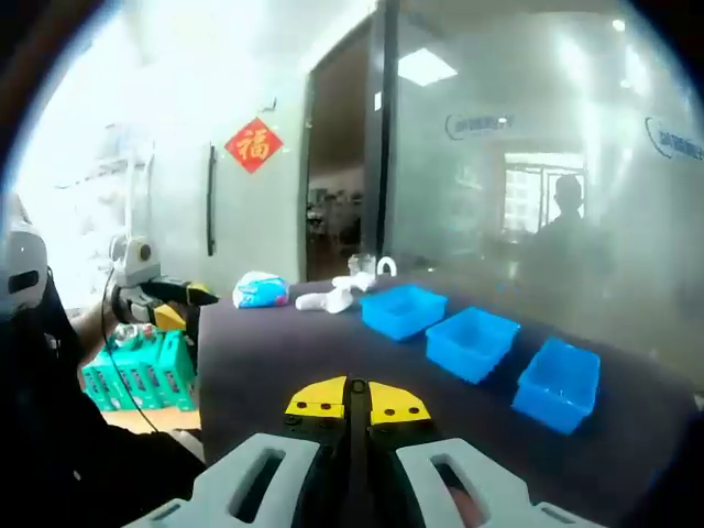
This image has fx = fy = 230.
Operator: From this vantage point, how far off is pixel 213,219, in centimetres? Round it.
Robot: Depth: 140cm.
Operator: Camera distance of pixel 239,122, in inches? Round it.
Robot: It's about 50in away.
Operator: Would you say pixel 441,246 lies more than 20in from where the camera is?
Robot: Yes.
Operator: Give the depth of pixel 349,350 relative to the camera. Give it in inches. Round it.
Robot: Around 15in.
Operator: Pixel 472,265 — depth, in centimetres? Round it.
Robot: I'd estimate 65cm.
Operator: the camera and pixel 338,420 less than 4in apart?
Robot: Yes.
